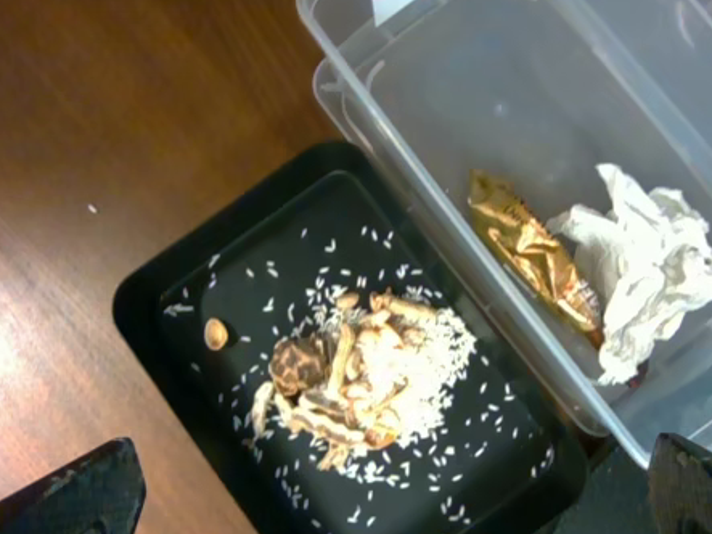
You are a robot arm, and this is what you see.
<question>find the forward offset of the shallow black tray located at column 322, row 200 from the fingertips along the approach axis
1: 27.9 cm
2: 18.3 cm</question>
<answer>1: 27.9 cm</answer>
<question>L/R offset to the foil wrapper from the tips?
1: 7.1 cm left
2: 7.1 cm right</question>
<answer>2: 7.1 cm right</answer>
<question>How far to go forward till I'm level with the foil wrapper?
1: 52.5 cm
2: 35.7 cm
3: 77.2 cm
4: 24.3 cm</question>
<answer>4: 24.3 cm</answer>
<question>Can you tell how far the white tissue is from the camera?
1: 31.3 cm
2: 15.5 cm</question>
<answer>1: 31.3 cm</answer>
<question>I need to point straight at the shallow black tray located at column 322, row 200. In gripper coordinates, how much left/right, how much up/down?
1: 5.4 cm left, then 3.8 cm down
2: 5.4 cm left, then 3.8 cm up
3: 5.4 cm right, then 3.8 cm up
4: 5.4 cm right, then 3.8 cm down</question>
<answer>1: 5.4 cm left, then 3.8 cm down</answer>
